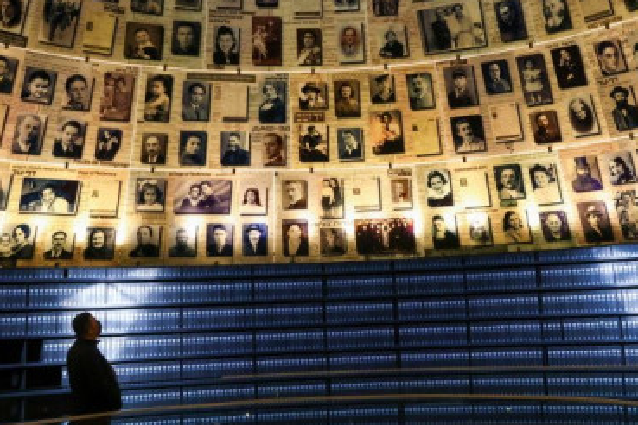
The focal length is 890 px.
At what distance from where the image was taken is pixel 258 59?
11.8 m

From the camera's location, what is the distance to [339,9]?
11.7 metres

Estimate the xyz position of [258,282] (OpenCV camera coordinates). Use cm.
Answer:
(-78, 91, 1185)

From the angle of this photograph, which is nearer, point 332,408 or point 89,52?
point 332,408

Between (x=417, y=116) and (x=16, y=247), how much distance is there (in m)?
5.28

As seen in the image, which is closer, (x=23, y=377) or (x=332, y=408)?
(x=332, y=408)

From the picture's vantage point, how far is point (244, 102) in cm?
1187

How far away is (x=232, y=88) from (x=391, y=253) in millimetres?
3035

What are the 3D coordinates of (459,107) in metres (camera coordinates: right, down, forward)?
(1.83, -1.36, 11.54)

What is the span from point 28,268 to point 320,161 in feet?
12.8

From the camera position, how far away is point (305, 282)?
11.9 meters

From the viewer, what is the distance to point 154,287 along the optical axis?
11.6 metres

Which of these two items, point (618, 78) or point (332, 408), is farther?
point (618, 78)

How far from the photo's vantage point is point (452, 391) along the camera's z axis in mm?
10977

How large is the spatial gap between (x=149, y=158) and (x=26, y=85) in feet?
5.74

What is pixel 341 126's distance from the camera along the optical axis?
1197 centimetres

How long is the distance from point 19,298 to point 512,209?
6.13m

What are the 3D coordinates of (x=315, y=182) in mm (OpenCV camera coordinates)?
(-41, -415, 12131)

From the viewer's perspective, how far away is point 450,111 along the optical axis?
457 inches

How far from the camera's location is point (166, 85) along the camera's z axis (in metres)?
11.6

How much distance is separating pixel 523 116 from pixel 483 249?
1.79 metres
